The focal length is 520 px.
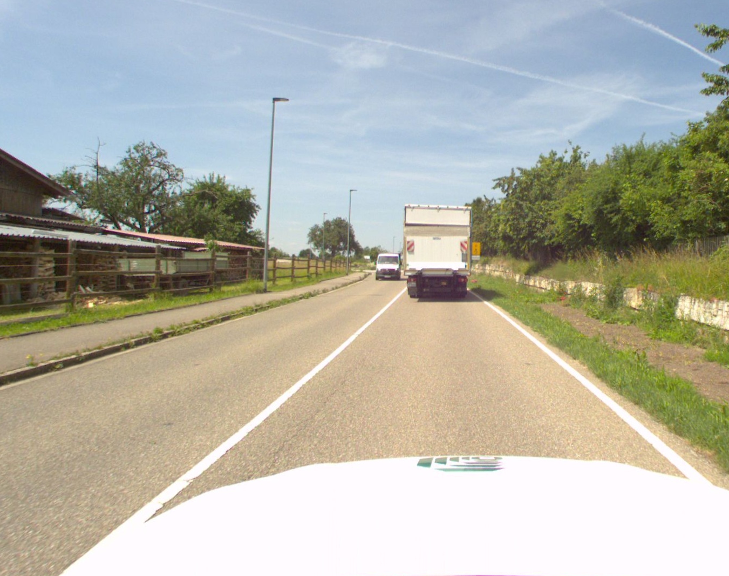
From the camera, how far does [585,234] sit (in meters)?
22.4

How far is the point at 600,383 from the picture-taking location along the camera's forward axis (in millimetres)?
6090

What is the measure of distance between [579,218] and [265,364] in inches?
689

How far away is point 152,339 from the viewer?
1081cm

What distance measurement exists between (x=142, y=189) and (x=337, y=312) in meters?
27.7

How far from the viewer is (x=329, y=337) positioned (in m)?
10.8

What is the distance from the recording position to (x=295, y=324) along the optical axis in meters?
13.3

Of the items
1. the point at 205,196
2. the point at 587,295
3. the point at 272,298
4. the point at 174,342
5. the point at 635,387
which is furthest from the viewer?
the point at 205,196

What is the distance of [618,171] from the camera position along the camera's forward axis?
17604 millimetres

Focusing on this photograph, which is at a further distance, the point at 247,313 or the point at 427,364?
the point at 247,313

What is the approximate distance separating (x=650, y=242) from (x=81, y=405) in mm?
16966

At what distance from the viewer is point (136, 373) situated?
8006mm

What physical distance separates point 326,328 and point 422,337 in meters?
2.75

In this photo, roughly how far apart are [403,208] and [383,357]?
11.4 meters

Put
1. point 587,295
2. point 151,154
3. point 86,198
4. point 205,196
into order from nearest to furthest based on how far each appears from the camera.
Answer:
point 587,295 < point 86,198 < point 151,154 < point 205,196

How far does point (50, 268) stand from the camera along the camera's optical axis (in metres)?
18.1

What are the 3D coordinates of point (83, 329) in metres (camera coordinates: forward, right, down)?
(11.29, -5.28, 0.76)

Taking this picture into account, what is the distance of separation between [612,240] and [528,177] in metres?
11.8

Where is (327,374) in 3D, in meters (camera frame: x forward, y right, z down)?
(7.35, -0.44, 1.14)

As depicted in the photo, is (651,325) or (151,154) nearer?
(651,325)

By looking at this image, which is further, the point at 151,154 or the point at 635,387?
the point at 151,154

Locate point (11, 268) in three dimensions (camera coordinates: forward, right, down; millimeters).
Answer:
(17519, -10177, -633)

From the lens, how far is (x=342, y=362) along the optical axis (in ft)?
27.1
